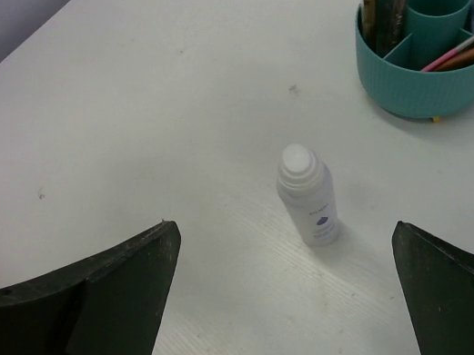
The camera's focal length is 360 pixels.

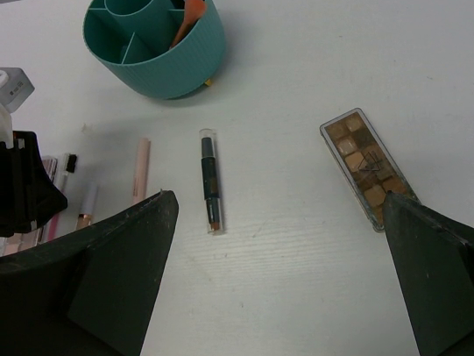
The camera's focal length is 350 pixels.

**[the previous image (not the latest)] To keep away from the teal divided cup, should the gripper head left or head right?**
Left.

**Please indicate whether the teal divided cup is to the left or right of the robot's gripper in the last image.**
Left.

